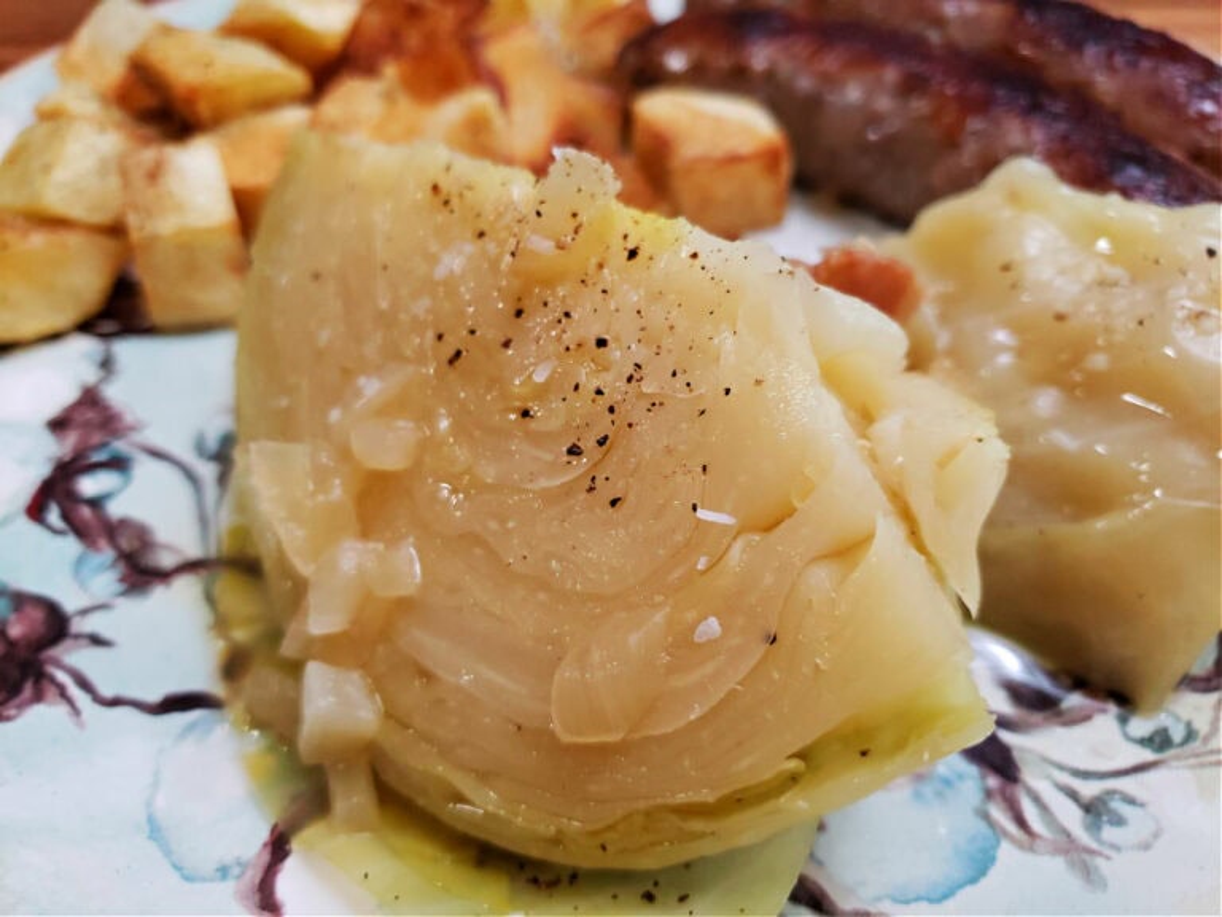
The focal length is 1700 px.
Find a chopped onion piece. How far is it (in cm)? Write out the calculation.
Pixel: (336, 714)
Edges: (330, 760), (341, 669)
Size in pixels = √((341 - 330)² + (760 - 669)²) = 92 px
Actual size ≈ 1.1 cm
Distance from the camera = focal length · actual size / size in pixels = 1700 · 1.1 / 92 = 20.3 cm
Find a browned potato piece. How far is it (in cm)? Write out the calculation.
Pixel: (414, 115)
Edges: (319, 102), (508, 129)
Size in pixels = √((508 - 319)² + (129 - 102)²) = 191 px
Actual size ≈ 3.3 cm
Distance from the camera = focal length · actual size / size in pixels = 1700 · 3.3 / 191 = 29.4 cm
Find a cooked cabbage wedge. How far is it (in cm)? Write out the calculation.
Pixel: (594, 510)
Edges: (256, 268), (944, 752)
Size in pixels = √((944 - 256)² + (752 - 268)²) = 841 px
Actual size ≈ 9.8 cm
Distance from the camera = focal length · actual size / size in pixels = 1700 · 9.8 / 841 = 19.8 cm
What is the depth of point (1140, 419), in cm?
22.8
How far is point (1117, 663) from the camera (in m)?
0.227
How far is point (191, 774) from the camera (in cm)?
20.8
